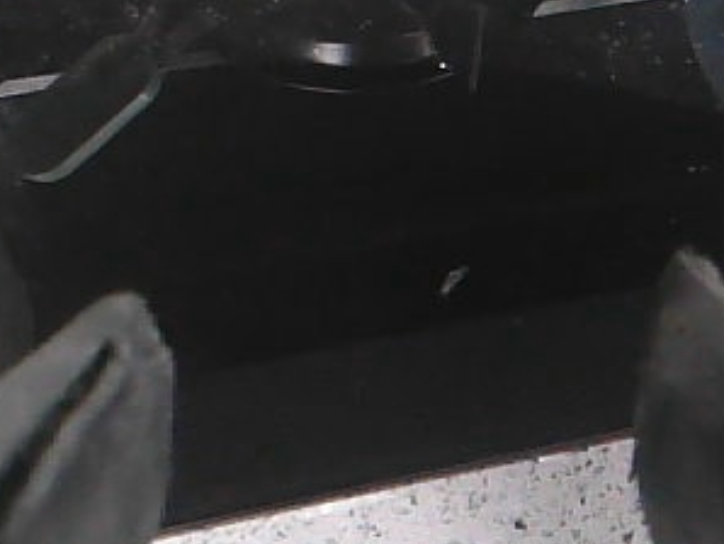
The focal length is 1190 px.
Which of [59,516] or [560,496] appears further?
[560,496]

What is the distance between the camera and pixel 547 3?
0.34 metres

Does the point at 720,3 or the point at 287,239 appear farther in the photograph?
the point at 720,3

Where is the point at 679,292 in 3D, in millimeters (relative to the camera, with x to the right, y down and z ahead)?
(31, 2, 115)

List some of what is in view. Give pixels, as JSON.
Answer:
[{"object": "glossy black glass hob", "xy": [382, 195]}]

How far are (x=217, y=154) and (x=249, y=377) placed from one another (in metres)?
0.06

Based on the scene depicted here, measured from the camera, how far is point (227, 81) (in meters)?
0.33

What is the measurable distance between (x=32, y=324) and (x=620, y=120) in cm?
16.3

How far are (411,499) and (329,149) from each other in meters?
0.10

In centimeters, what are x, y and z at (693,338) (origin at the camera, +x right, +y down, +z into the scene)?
(3.0, 0.6, 10.9)

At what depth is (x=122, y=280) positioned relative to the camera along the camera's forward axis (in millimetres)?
303

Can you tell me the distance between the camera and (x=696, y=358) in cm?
10.8

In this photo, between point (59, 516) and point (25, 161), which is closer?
point (59, 516)

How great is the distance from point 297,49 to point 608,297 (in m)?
0.11

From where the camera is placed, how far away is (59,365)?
10.0 cm

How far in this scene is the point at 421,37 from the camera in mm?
338

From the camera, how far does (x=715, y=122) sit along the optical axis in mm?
326

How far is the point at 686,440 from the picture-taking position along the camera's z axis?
0.360ft
